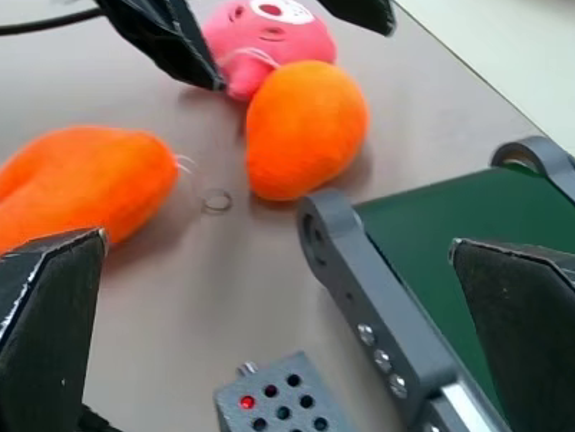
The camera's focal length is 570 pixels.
Depth comparison of the spot at pixel column 423, row 174 and the spot at pixel column 118, row 170: the farther is the spot at pixel column 423, row 174.
The camera depth at the spot at pixel column 422, row 346 is 17.9cm.
The camera is separated from the spot at pixel column 188, row 12 by 17.1cm.
The distance separating the spot at pixel column 118, row 170 and the spot at pixel column 423, row 174 is roughly 17.0cm.
The spot at pixel column 218, row 187 is at a depth of 31.8cm.
In camera coordinates, the spot at pixel column 241, row 393 has a depth of 20.1cm.
The camera depth at the spot at pixel column 134, row 231 is 27.4cm.
